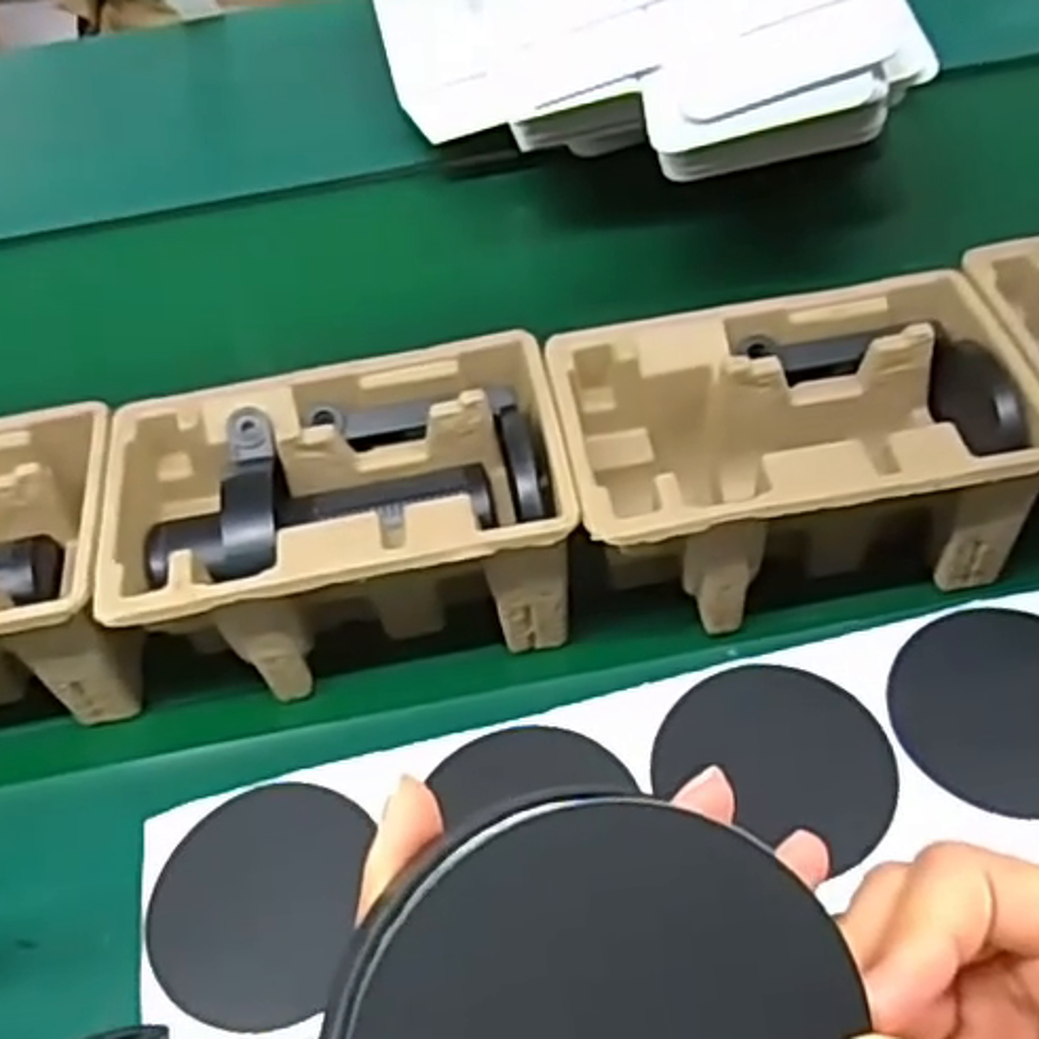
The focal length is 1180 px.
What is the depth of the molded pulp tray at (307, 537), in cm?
61.0
